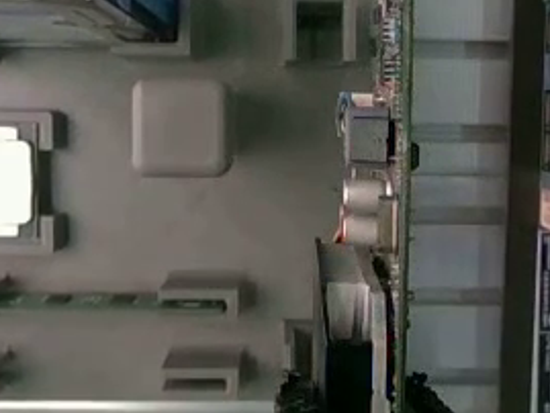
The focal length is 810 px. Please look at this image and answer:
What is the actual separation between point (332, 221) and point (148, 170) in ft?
0.517

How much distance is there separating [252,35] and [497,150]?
0.424 feet

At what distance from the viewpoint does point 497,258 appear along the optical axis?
38.8 centimetres

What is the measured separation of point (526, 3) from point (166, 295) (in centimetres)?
20.9

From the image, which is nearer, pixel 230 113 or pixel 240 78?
pixel 230 113

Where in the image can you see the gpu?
[385,176]

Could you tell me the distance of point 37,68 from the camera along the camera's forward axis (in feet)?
1.235

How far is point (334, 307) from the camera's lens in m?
0.142

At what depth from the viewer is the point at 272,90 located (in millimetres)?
377

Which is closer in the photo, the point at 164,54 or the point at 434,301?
the point at 164,54

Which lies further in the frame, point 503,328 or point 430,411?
point 503,328

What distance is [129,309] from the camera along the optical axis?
364 millimetres

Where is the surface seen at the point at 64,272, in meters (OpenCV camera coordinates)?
(-0.099, 0.031, 0.388)

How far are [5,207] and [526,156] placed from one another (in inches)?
9.37

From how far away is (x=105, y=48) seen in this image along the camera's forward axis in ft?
1.210

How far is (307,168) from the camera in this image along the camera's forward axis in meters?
0.381

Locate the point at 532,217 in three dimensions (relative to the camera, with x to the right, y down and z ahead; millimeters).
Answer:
(119, 5, 367)

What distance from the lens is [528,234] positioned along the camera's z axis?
36.8 cm
